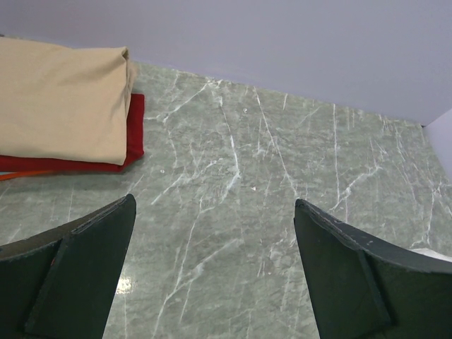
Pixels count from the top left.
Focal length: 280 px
**Advance the TCP 5 inches along its approach direction: would it remain short of the cream cloth at (65, 95)?**
Yes

**What's the sideways correction so the jaws line up with the cream cloth at (65, 95)? Reply in plain English.**
Roughly 9.1 inches to the left for the cream cloth at (65, 95).

